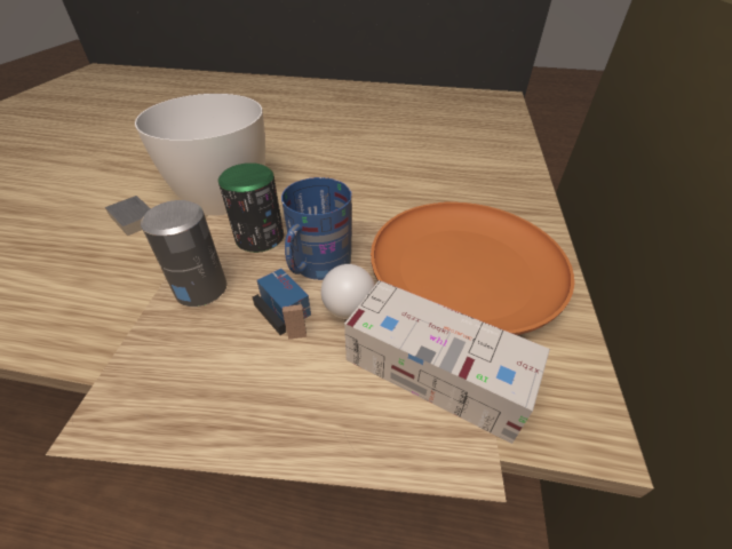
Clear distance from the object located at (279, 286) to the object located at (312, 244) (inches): 0.2 inches
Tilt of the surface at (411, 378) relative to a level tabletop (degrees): 90°
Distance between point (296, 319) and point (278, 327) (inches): 1.2 inches
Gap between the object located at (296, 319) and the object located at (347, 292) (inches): 1.1 inches
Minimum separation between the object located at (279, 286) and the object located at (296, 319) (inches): 0.3 inches
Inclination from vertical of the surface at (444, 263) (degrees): 90°
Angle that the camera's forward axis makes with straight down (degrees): 47°
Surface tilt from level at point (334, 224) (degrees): 89°
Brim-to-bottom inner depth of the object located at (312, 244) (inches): 4.2 inches
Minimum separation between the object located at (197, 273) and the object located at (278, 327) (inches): 1.8 inches
